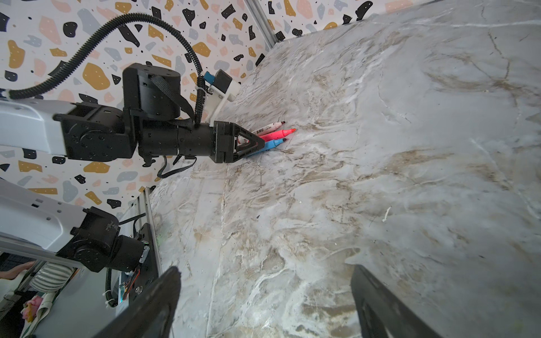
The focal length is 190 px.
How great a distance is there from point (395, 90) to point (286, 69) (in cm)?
33.7

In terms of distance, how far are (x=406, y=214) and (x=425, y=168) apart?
5.7 cm

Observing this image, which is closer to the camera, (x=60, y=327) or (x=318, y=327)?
(x=318, y=327)

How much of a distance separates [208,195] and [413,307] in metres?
0.380

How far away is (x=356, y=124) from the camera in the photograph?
0.997ft

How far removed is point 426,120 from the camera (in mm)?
244

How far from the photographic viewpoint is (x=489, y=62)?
9.39 inches

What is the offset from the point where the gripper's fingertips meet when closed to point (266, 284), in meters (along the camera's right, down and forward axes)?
(0.001, 0.093, 0.152)

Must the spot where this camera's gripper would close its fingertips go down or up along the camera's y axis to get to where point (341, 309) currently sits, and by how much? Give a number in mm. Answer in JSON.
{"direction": "down", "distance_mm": 84}

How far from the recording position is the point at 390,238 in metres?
0.198

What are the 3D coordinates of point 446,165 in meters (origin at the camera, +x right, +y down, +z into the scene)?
(0.195, -0.002, 0.205)

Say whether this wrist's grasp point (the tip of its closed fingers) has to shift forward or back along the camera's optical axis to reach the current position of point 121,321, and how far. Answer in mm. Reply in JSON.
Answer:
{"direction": "back", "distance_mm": 32}

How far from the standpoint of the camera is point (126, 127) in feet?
0.874

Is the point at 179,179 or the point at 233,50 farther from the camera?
the point at 233,50

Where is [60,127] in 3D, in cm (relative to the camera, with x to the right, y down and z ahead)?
(-25.6, -4.6, 23.5)

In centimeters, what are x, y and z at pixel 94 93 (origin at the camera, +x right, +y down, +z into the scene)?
(-50.1, -20.2, 55.3)

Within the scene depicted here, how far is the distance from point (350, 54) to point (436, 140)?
0.920 ft

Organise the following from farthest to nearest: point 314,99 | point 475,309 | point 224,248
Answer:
point 314,99
point 224,248
point 475,309

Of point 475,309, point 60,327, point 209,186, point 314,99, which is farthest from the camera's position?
point 60,327

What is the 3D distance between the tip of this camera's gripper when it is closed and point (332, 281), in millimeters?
150

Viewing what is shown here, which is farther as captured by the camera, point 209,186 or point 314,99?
point 209,186

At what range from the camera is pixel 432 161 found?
0.215 metres

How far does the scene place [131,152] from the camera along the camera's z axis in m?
0.275

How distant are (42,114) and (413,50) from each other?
1.778 feet

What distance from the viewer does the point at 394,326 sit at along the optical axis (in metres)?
0.065

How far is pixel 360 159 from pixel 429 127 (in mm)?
86

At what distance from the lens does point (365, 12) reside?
1.606 feet
